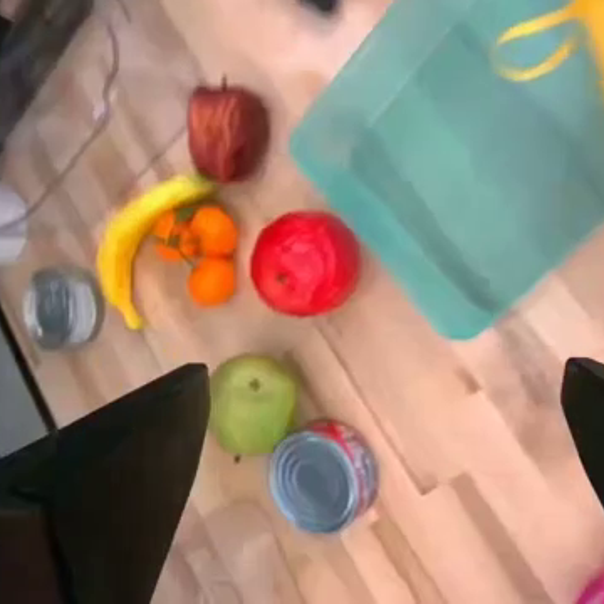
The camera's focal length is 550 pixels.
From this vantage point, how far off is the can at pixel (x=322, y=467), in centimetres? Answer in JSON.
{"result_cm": 42.1}
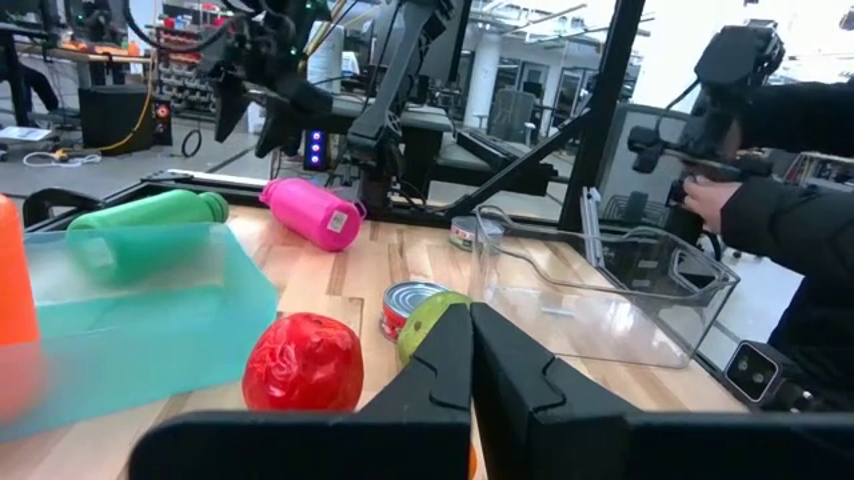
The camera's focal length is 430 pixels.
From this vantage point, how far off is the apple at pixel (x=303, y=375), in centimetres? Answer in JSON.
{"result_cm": 26.9}
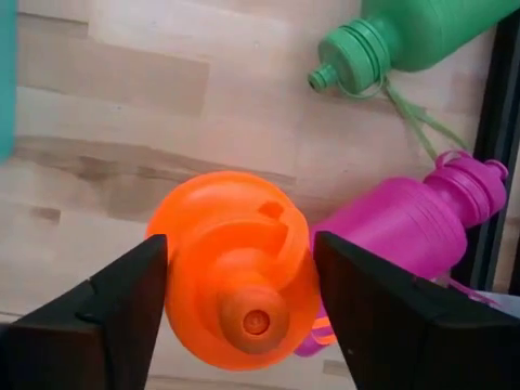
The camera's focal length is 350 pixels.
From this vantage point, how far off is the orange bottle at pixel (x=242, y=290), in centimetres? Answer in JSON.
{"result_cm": 9.0}
